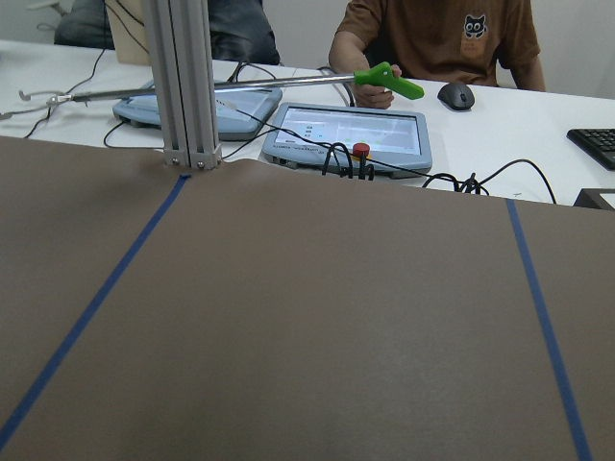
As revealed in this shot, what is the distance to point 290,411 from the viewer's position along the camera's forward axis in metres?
0.32

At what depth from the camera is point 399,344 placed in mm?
373

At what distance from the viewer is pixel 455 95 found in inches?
40.09

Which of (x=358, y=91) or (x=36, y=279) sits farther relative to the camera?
(x=358, y=91)

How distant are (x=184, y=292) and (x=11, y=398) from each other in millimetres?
149

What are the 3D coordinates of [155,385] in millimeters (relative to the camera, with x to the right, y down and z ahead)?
(-116, 118, 334)

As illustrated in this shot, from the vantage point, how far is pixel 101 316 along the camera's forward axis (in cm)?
38.2

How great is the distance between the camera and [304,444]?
305 mm

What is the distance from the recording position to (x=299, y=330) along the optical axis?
38.0cm

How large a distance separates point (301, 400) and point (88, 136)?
0.72 meters

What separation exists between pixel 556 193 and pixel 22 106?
3.445 feet

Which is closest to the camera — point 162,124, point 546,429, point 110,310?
point 546,429

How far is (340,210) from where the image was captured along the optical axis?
0.52m

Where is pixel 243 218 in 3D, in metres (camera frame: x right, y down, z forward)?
(-0.073, -0.012, 0.498)

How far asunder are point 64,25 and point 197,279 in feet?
4.04

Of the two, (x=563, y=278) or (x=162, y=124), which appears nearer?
(x=563, y=278)

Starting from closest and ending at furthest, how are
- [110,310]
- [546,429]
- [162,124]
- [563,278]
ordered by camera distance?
[546,429] → [110,310] → [563,278] → [162,124]

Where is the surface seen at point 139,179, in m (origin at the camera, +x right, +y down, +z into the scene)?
(-0.208, -0.062, 0.547)

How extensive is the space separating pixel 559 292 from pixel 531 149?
0.54 metres

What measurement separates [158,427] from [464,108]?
931 millimetres

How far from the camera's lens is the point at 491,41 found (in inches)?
49.63

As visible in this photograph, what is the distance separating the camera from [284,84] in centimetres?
95.2
